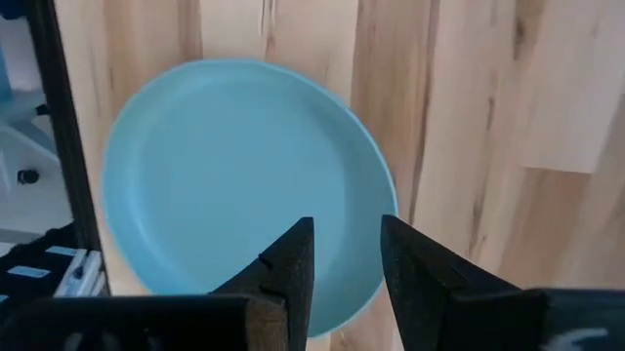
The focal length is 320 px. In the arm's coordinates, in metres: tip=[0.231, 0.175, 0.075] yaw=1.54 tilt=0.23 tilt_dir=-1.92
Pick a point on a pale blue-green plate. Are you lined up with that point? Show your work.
Pale blue-green plate: at (244, 154)
Spot straight below the gripper: (367, 171)
Gap right in the image ≈ -0.078 m
Gap up in the image ≈ 0.005 m
Image right, in the arm's axes = (cos(yaw), sin(yaw)) = (cos(1.54), sin(1.54)) = (0.031, 1.000)
Image up, in the arm's axes = (-sin(yaw), cos(yaw)) = (-1.000, 0.031)
Move = gap right × image right + gap up × image up = -0.078 × (0.031, 1.000) + 0.005 × (-1.000, 0.031) = (-0.007, -0.078) m
Target = tip + move = (0.231, 0.175) + (-0.007, -0.078) = (0.224, 0.097) m
Length of the move = √((-0.007)² + (-0.078)²) = 0.078 m
Lined up (within 0.02 m)? 0.078 ≥ 0.02, so no
